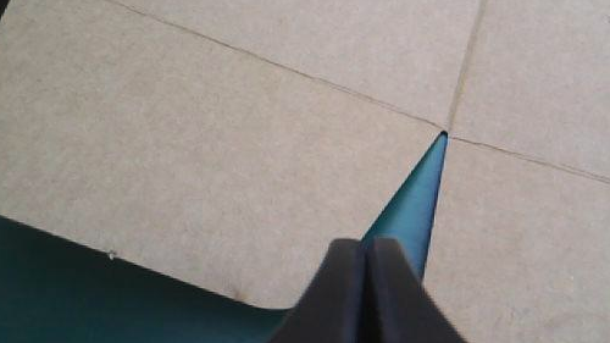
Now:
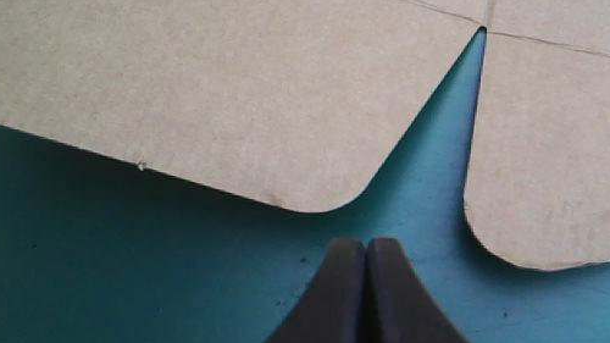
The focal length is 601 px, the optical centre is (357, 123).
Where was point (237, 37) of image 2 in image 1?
[214, 130]
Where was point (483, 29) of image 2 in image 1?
[445, 134]
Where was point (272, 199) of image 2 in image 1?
[235, 294]
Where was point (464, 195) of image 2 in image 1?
hidden
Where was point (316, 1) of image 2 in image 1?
[291, 100]
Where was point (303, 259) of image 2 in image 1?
out of view
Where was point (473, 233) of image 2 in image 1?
hidden
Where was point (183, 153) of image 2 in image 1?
[153, 243]
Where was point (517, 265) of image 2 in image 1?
out of view
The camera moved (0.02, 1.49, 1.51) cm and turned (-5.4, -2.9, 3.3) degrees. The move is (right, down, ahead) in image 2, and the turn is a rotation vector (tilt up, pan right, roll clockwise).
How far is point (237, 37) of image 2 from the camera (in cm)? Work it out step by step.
Same point in image 1: (214, 130)
Lens distortion: small
Without the rotation = (214, 130) rotated by (5.4, 2.9, -3.3) degrees = (244, 81)
Parallax in y = 81 − 37 = 44 px
Pixels from centre = 81 − 123 = -42 px
Depth = (focal length × move down − pixels from centre × move ahead) ÷ parallax = (601 × 1.49 − (-42) × 1.51) ÷ 44 = (895.49 − (-63.42)) ÷ 44 = 958.91 ÷ 44 = 21.8 cm
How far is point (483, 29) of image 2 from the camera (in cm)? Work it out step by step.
Same point in image 1: (445, 134)
Lens distortion: small
Without the rotation = (445, 134) rotated by (5.4, 2.9, -3.3) degrees = (476, 71)
Parallax in y = 71 − 29 = 42 px
Pixels from centre = 71 − 123 = -52 px
Depth = (focal length × move down − pixels from centre × move ahead) ÷ parallax = (601 × 1.49 − (-52) × 1.51) ÷ 42 = (895.49 − (-78.52)) ÷ 42 = 974.01 ÷ 42 = 23.2 cm
